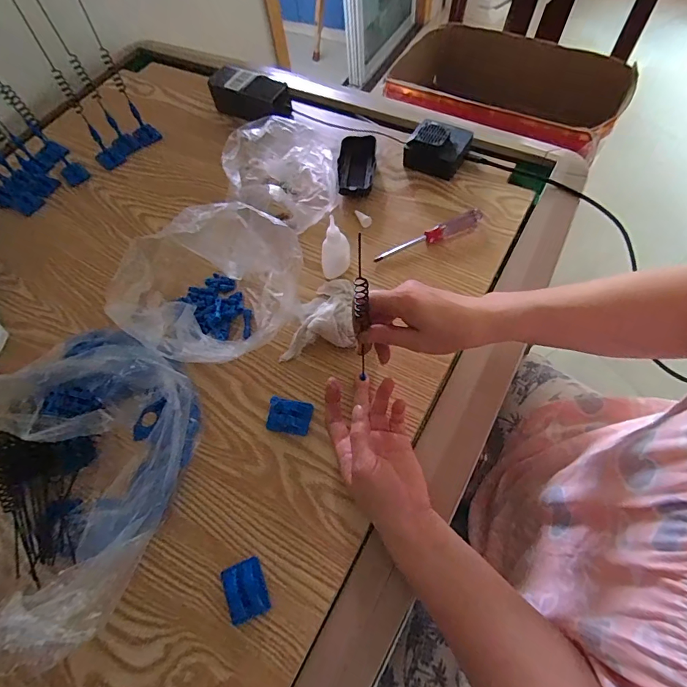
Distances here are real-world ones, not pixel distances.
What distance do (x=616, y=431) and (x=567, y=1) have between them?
1.389 m

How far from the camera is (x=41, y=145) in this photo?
67.8cm

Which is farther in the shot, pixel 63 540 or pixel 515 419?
pixel 515 419

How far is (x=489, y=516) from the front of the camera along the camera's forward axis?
52.8cm

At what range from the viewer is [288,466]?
0.415 m

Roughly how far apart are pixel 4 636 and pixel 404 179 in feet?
2.049

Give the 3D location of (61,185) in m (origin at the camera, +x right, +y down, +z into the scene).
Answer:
(-0.447, -0.250, 0.653)

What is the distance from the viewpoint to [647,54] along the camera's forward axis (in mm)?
2016

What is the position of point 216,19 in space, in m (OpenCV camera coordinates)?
(-0.343, -0.875, 1.113)

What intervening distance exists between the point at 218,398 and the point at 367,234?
11.21 inches

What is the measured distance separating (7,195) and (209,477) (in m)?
0.576

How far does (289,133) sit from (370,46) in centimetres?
189.3

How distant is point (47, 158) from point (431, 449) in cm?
76.2

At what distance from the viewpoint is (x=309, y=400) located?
0.443 m

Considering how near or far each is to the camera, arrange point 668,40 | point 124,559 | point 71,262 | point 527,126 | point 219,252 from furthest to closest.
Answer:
point 668,40, point 527,126, point 71,262, point 219,252, point 124,559

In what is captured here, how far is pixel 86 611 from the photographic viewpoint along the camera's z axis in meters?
0.302

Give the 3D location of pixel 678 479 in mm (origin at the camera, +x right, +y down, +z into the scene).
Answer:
(228, 92, 280)

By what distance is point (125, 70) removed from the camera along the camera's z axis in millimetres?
790

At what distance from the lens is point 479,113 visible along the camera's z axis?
686 millimetres

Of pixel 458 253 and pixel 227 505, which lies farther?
pixel 458 253

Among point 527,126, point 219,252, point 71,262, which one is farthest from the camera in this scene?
point 527,126

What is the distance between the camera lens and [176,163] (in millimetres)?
658

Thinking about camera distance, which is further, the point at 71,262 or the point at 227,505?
the point at 71,262
